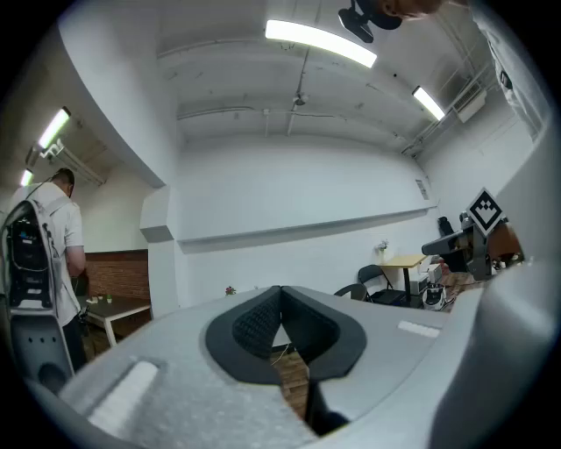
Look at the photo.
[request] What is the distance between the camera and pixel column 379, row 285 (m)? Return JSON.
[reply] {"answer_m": 1.63}
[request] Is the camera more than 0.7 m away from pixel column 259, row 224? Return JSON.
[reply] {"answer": true}
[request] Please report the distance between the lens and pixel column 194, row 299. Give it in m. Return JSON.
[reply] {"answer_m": 1.29}
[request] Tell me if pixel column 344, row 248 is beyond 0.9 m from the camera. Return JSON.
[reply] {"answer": true}
